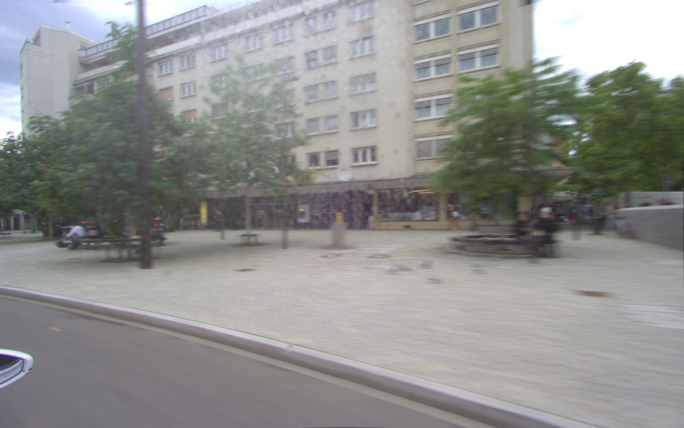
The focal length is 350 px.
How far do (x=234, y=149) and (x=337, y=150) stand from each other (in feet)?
45.0

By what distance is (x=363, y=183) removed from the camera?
2525 cm

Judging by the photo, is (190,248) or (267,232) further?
(267,232)

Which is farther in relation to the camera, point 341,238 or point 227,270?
point 341,238

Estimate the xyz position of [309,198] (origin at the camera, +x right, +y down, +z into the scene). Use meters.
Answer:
(-2.87, -1.86, 30.36)

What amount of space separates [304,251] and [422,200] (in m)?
21.6

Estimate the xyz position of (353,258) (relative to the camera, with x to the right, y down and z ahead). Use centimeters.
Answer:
(39, 123, 1201)

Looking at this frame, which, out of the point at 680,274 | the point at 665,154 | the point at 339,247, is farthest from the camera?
the point at 665,154

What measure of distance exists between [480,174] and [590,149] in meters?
14.2

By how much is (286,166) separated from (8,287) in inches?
486

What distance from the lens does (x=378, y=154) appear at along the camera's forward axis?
90.0 feet

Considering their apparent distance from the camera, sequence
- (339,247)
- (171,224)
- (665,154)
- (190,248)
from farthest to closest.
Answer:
1. (171,224)
2. (665,154)
3. (190,248)
4. (339,247)

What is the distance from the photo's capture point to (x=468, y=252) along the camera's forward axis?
12690mm

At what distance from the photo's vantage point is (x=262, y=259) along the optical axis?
12.5 metres

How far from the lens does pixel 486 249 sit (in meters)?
13.6

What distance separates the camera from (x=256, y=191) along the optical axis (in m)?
31.0

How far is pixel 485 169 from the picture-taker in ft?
38.1

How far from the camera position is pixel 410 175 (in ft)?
85.6

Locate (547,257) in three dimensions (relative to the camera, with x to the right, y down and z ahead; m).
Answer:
(6.44, 1.11, 10.99)

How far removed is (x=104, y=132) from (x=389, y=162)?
19.7 m

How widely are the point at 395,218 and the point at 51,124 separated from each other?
21349 millimetres

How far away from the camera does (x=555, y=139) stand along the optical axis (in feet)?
45.4
